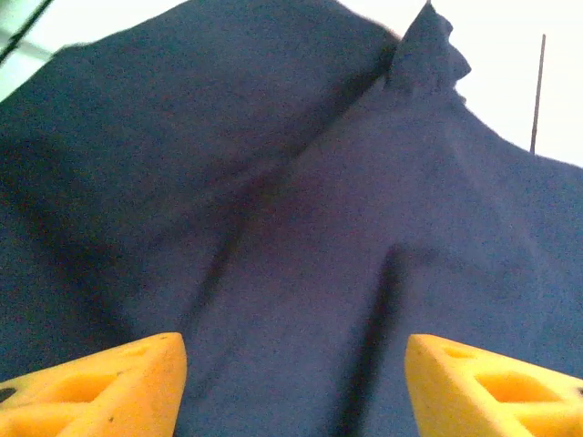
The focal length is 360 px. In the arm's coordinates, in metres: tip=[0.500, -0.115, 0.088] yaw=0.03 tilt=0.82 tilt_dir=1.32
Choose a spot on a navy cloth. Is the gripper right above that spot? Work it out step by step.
Navy cloth: at (410, 223)
Going straight down, the gripper lands at: (245, 346)
Gap right in the image: about 0.090 m
Gap up in the image: about 0.065 m
Image right, in the arm's axes = (cos(yaw), sin(yaw)) = (cos(0.03), sin(0.03)) = (1.000, 0.030)
Image up, in the arm's axes = (-sin(yaw), cos(yaw)) = (-0.030, 1.000)
Move = gap right * image right + gap up * image up = 0.090 * (1.000, 0.030) + 0.065 * (-0.030, 1.000) = (0.088, 0.068) m
Target = tip + move = (0.500, -0.115) + (0.088, 0.068) = (0.588, -0.047) m
Distance to move = sqrt(0.088^2 + 0.068^2) = 0.111 m
Lined up (within 0.02 m)? 0.111 >= 0.02, so no
